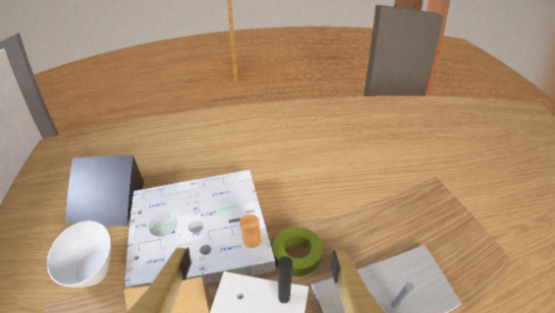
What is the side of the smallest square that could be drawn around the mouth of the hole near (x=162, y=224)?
40 mm.

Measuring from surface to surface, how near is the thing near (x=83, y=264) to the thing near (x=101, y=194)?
44 mm.

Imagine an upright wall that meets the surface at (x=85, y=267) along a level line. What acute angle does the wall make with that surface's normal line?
0°.

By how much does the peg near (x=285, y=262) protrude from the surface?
62 mm.

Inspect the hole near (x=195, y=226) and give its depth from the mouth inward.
13 mm.

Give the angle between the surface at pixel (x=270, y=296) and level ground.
0°.

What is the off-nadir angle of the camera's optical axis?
51°.

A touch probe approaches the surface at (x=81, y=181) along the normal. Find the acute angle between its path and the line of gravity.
33°.

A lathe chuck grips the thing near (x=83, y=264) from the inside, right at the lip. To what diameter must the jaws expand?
93 mm.

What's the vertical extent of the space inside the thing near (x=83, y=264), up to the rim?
39 mm.

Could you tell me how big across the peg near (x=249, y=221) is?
21 mm.

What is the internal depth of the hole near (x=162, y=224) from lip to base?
10 mm.

